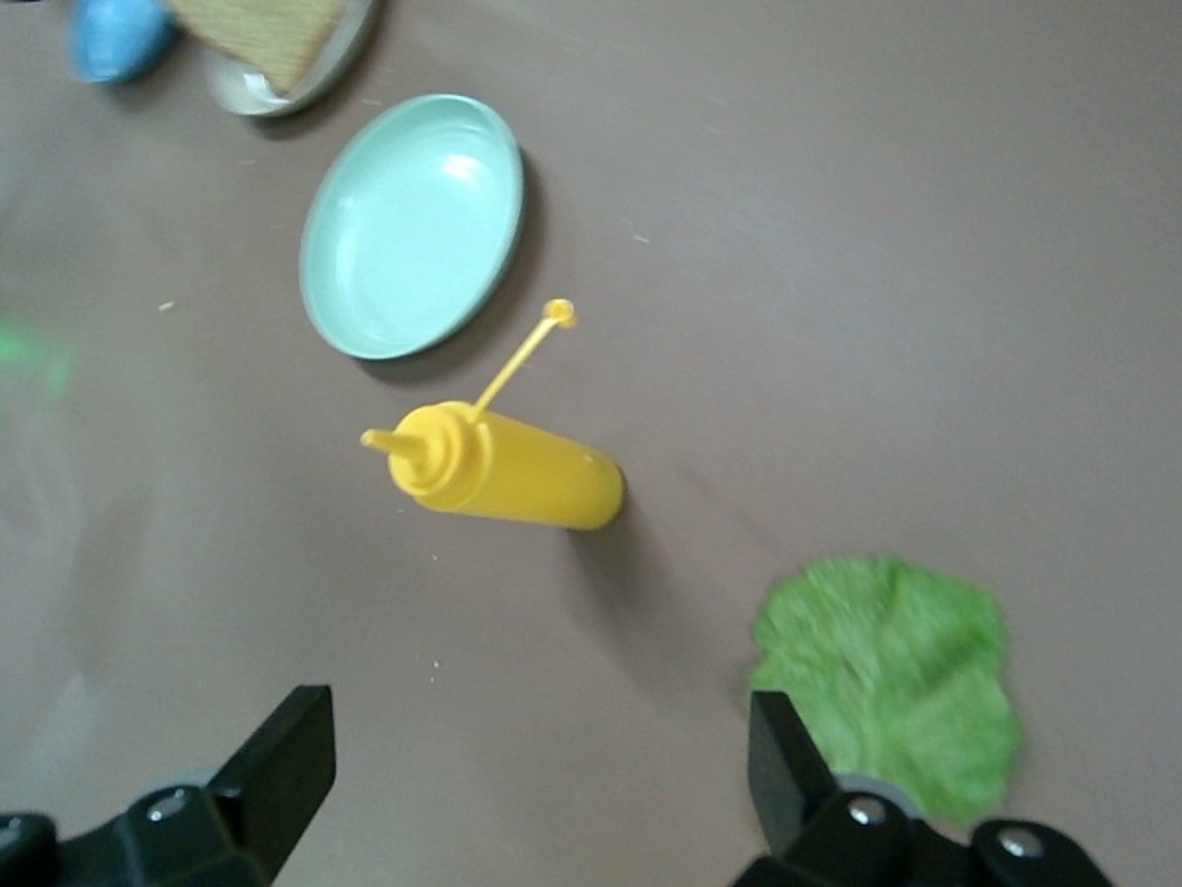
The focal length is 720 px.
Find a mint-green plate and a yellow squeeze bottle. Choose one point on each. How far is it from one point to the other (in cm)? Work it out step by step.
Mint-green plate: at (416, 207), depth ≈ 53.1 cm
Yellow squeeze bottle: at (466, 461), depth ≈ 28.8 cm
Gap in the image plane ≈ 20.1 cm
Depth gap = 53.1 − 28.8 = 24.3 cm
Total distance = √(gap in the image plane² + depth gap²) = √(20.1² + 24.3²) = 31.5 cm
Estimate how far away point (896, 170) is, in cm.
37.3
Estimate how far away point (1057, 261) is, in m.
0.33
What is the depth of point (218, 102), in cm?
70.3
